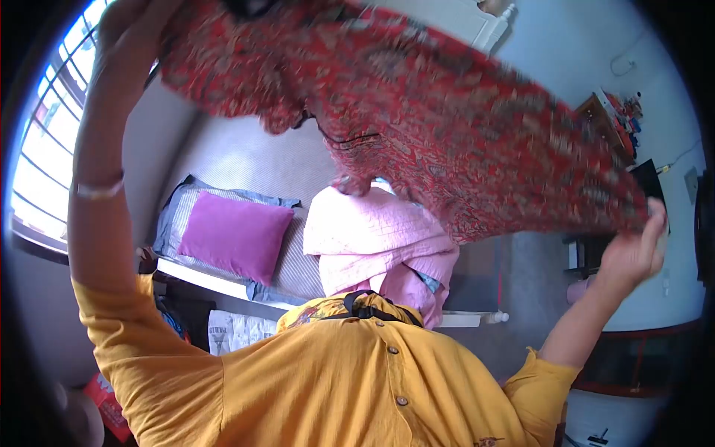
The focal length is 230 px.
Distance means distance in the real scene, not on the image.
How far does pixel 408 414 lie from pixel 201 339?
1.167 meters

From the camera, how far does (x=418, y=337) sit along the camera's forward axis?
0.290 meters

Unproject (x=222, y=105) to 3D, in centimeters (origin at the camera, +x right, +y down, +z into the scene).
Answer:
(-14.7, -12.5, 18.0)

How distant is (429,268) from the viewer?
0.721 metres

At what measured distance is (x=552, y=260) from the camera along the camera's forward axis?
4.846ft

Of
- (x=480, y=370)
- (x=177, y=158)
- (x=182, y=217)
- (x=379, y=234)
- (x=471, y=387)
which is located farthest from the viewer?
(x=177, y=158)

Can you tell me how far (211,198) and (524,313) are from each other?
2.120 metres

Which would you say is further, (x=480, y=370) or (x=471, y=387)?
(x=480, y=370)

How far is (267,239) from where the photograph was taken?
27.59 inches

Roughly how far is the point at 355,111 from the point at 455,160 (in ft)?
0.472

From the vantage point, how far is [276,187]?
95.0 cm

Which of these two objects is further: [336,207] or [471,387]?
[336,207]

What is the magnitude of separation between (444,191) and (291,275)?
1.827 feet

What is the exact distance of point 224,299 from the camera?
111.2 cm

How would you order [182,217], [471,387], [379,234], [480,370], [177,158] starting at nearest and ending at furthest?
[471,387] → [480,370] → [379,234] → [182,217] → [177,158]

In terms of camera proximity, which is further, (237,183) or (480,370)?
(237,183)

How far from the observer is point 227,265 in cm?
66.2

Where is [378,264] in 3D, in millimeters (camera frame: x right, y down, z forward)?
(40, 110, 660)

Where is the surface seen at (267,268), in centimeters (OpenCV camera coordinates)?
(-31.9, 13.7, 70.1)

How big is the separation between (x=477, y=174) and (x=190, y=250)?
2.858 ft

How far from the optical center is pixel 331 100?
0.217 meters

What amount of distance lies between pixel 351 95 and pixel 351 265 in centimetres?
53.4

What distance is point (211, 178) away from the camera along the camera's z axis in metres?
0.923
